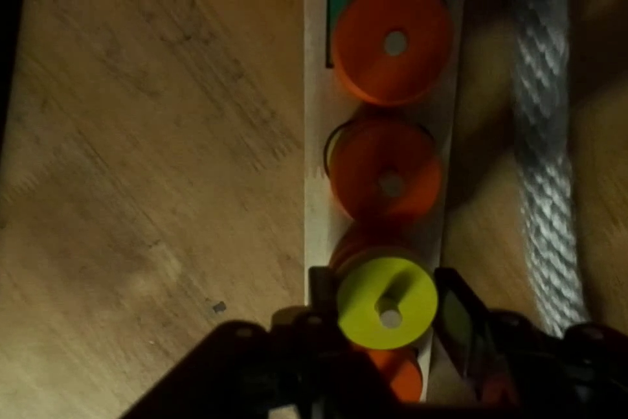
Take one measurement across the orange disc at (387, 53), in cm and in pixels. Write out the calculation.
True size ≈ 3.5 cm
Opposite edges: (331, 53), (449, 53)
Size in the image = 449 - 331 = 118 px
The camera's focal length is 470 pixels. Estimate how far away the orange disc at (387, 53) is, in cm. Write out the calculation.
Depth = focal length * true size / size in the image = 470 * 3.5 / 118 = 13.9 cm
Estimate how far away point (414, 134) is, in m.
0.152
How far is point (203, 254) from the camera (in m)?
0.207
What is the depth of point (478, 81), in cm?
17.8
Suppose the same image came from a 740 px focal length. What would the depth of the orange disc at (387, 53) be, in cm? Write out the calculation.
Depth = focal length * true size / size in the image = 740 * 3.5 / 118 = 21.9 cm
